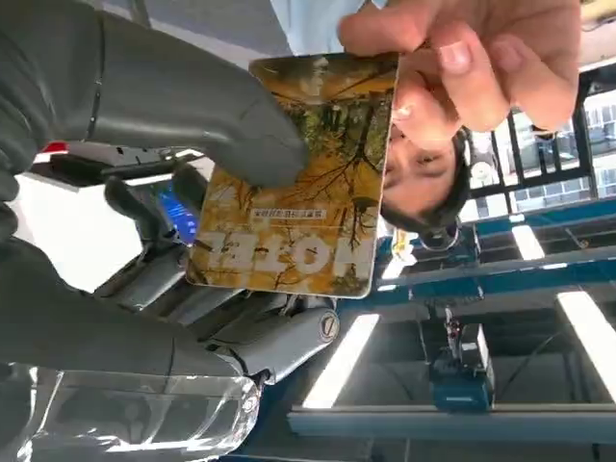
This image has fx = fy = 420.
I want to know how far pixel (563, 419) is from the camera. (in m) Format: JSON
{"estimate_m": 1.68}

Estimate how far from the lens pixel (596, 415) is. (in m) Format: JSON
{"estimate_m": 1.62}

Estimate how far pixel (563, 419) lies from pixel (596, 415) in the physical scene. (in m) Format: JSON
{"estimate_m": 0.12}

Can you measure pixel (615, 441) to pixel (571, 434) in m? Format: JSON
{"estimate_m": 0.14}

